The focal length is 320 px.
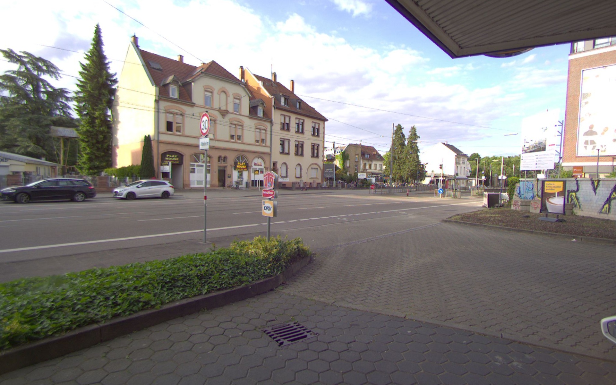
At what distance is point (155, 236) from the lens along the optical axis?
9.38m

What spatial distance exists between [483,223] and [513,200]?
9329 mm

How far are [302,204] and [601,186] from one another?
14.9m

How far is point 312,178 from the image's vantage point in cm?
4894

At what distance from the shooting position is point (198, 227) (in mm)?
11022

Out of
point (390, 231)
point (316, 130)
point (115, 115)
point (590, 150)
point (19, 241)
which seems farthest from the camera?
point (316, 130)

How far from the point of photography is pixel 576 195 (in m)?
16.0

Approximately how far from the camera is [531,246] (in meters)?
7.83

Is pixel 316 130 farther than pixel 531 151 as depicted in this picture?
Yes

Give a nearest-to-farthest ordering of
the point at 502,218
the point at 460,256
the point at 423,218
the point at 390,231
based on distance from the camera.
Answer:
the point at 460,256 < the point at 390,231 < the point at 502,218 < the point at 423,218

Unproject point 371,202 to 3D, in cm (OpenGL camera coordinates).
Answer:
(450, -56, -2313)

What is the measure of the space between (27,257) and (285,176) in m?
41.4

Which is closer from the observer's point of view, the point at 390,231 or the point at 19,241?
the point at 19,241

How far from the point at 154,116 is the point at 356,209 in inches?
978

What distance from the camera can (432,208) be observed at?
20168mm

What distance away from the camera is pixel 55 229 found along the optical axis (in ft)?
31.5

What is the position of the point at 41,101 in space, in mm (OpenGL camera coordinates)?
(-53952, 18054, -63433)

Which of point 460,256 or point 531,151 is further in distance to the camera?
point 531,151

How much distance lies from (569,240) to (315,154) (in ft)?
149

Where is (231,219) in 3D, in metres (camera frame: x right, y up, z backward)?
(-3.20, -0.98, -12.78)

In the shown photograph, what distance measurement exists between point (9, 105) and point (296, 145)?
53.3 m

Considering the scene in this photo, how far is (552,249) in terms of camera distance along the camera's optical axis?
24.4ft

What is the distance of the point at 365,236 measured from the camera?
9.88m
